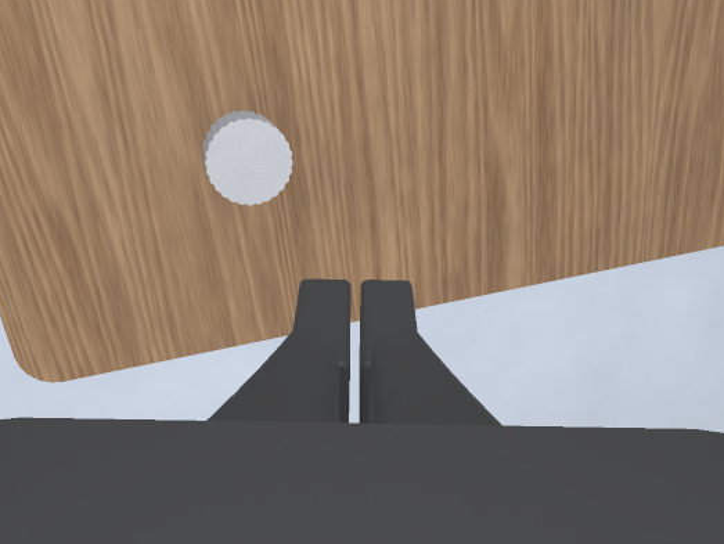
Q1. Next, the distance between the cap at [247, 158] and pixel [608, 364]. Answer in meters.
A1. As the crow flies, the cap at [247, 158] to pixel [608, 364] is 0.260m.

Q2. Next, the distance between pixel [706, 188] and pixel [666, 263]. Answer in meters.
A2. As the crow flies, pixel [706, 188] to pixel [666, 263] is 0.047m.

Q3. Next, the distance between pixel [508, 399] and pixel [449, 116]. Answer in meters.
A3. As the crow flies, pixel [508, 399] to pixel [449, 116] is 0.175m.

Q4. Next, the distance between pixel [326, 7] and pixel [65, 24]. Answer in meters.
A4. As the crow flies, pixel [326, 7] to pixel [65, 24] is 0.109m.

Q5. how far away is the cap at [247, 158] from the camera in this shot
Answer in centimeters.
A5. The camera sees the cap at [247, 158] at a depth of 28.0cm.

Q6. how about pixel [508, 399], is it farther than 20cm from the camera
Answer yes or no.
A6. Yes.

